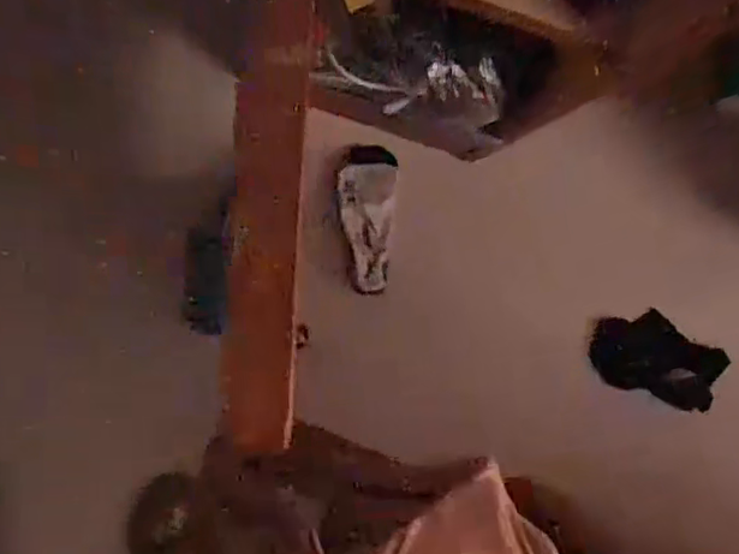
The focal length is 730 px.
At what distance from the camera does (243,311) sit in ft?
2.825

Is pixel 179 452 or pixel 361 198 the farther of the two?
pixel 361 198

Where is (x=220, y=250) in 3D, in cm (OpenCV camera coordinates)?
(-17.2, -3.1, 83.7)

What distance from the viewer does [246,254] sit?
0.854 m

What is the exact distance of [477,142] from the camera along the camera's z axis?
2.736 ft

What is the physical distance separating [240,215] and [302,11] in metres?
0.236

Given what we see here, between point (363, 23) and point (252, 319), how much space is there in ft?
1.173

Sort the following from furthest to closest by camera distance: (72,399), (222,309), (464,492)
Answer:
(222,309)
(72,399)
(464,492)

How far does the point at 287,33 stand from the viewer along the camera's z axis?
79.4 centimetres

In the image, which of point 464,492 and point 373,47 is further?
point 373,47

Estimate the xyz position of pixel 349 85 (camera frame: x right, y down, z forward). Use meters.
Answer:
(-0.024, -0.217, 0.828)

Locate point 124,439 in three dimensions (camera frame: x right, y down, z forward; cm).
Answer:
(-24.5, 16.1, 72.0)

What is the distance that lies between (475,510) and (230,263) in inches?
19.87

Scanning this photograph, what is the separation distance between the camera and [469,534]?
1.330 feet

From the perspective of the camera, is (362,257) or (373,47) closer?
(373,47)

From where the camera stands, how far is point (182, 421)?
0.773 meters

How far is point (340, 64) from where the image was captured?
81.8cm

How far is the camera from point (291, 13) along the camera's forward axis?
0.786m

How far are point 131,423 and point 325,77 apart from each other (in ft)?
1.404

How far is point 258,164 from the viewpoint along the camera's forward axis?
84.1 centimetres

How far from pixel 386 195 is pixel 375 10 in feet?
0.810

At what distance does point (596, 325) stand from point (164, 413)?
0.616 m

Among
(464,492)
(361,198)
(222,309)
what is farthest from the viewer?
(361,198)
